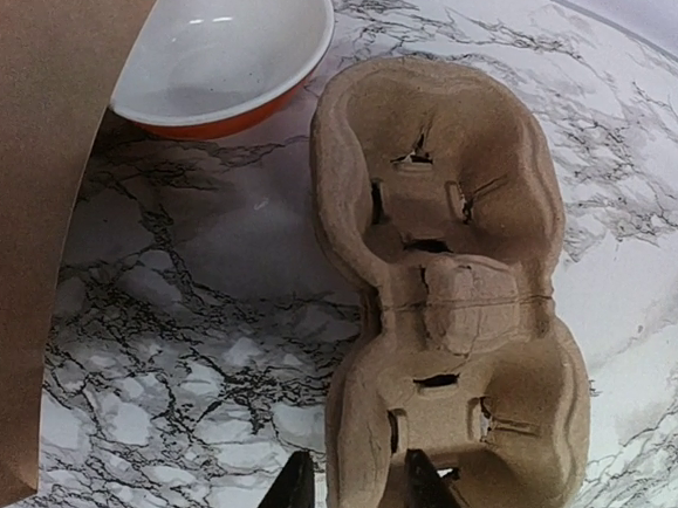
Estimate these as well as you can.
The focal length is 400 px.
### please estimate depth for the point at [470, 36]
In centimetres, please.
Depth: 23.8 centimetres.

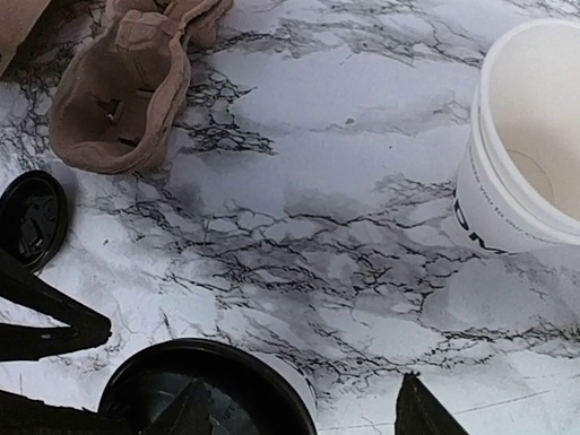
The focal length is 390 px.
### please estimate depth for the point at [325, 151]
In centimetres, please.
Depth: 25.8 centimetres.

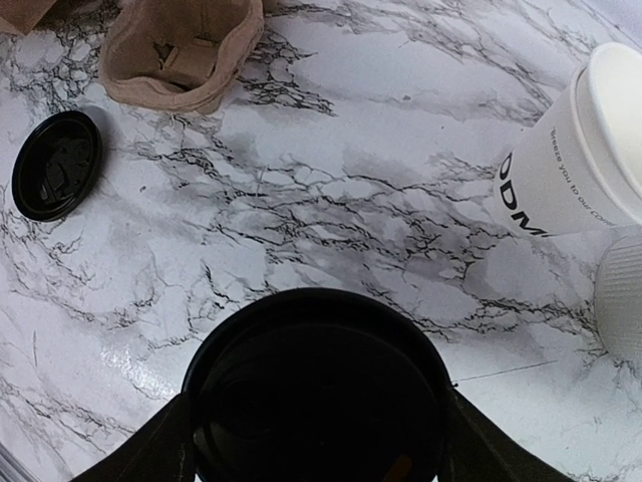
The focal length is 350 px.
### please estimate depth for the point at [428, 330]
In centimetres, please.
Depth: 20.5 centimetres.

